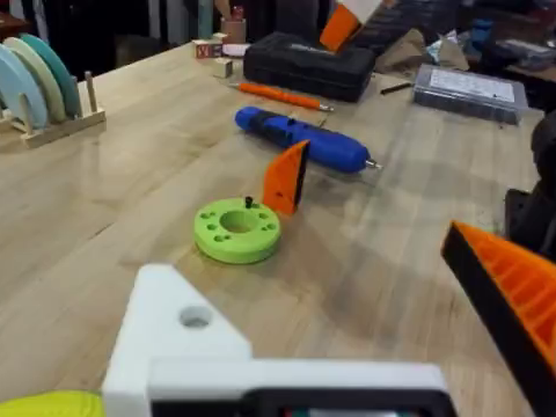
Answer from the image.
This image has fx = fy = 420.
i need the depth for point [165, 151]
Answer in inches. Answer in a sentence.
Seen from the camera, point [165, 151] lies at a depth of 22.4 in.
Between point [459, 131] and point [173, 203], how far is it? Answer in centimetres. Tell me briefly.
Straight-line distance, point [173, 203] to point [459, 131]: 51.3 cm.
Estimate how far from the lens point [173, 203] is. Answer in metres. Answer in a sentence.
Looking through the camera, point [173, 203] is about 0.475 m away.
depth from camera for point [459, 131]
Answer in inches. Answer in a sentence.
From the lens, point [459, 131] is about 28.9 in away.
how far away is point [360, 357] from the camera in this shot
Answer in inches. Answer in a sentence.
Along the camera's viewing axis, point [360, 357] is 13.4 in out.
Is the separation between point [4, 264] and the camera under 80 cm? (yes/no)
yes
